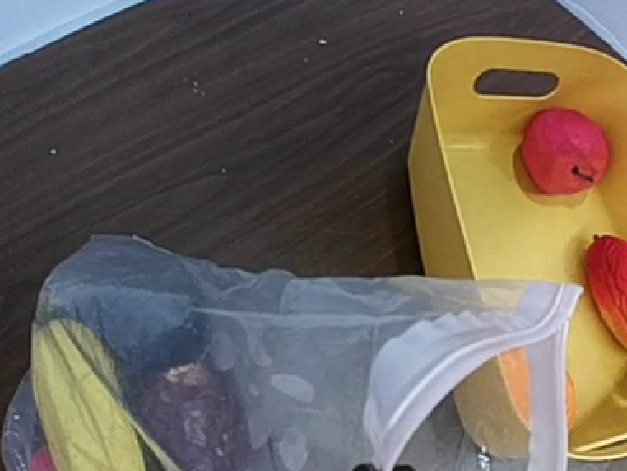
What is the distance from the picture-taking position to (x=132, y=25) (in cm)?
52.3

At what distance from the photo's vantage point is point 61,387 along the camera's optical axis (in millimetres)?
263

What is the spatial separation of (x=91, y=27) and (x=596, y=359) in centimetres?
57.0

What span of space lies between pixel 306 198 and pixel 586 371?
26.6cm

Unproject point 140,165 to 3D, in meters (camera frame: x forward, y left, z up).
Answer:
(0.446, 0.145, 0.057)

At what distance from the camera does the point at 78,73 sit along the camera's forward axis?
1.601ft

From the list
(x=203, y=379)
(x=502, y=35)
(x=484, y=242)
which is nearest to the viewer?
(x=203, y=379)

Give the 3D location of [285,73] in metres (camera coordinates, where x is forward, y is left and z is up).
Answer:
(0.509, 0.028, 0.153)

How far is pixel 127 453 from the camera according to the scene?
26.1cm

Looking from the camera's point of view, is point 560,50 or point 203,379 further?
point 560,50

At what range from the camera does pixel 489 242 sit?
44.1 cm

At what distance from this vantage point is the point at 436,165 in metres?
0.35

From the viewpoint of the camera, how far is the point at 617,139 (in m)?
0.43

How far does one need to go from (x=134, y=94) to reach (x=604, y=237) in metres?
0.43

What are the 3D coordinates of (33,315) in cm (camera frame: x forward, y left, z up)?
(37.9, 21.0, -6.1)

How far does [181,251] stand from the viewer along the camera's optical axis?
1.361 feet

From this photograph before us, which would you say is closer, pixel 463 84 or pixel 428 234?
pixel 428 234

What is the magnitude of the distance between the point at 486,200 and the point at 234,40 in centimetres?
28.8

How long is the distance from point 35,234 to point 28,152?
8.3 cm

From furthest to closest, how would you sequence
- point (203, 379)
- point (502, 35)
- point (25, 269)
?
1. point (502, 35)
2. point (25, 269)
3. point (203, 379)

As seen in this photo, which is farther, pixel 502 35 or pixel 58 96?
pixel 502 35

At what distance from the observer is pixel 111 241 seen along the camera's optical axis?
1.328ft

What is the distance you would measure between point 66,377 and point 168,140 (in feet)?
0.81
